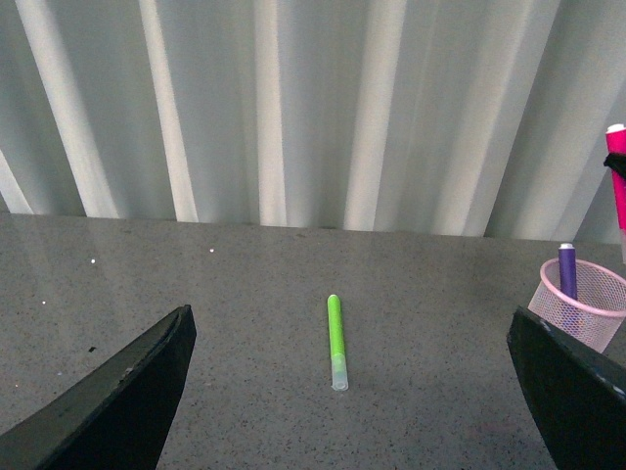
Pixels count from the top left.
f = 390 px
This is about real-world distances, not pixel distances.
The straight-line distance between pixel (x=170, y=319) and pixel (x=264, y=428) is 307mm.
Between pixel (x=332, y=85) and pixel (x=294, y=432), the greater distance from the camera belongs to pixel (x=332, y=85).
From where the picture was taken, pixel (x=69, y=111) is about 568mm away.
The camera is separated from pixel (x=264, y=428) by 355mm.
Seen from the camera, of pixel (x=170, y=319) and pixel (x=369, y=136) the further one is pixel (x=369, y=136).
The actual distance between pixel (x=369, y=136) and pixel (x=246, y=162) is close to 207mm.
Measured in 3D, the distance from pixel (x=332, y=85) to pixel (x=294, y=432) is 463mm.
